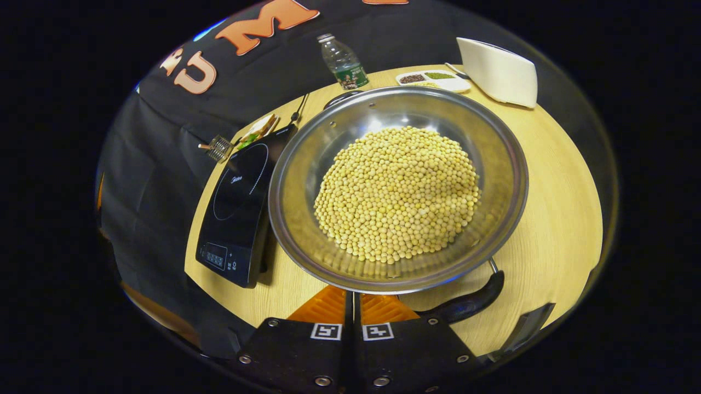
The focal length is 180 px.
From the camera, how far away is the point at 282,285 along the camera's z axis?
21.1 centimetres

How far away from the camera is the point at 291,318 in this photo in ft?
0.240

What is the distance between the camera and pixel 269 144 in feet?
1.033

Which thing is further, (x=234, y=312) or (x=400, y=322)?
(x=234, y=312)

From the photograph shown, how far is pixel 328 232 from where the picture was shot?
0.622 feet

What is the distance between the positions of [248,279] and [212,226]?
0.618 ft

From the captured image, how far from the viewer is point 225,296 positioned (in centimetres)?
24.0

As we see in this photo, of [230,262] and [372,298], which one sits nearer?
[372,298]

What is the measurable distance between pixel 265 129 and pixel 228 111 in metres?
0.402

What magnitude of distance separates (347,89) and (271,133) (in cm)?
19.6

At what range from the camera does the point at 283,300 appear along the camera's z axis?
0.652 feet

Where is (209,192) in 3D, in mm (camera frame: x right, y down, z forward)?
(-533, -36, 499)

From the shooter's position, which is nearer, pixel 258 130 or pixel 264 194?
pixel 264 194

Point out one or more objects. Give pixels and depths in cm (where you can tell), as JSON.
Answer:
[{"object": "white compartment tray", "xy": [434, 77], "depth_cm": 28.8}, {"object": "black induction cooktop", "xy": [235, 202], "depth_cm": 26.7}, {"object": "wide steel pot", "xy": [306, 164]}, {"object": "wooden table", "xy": [553, 180]}, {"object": "white box", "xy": [498, 71]}, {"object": "water bottle", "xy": [342, 61]}]

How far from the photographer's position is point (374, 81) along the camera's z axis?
16.13 inches

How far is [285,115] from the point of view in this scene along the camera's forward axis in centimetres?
51.0

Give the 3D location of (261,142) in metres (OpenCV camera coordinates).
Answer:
(-0.203, -0.149, 0.338)

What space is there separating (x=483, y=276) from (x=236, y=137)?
0.992 metres
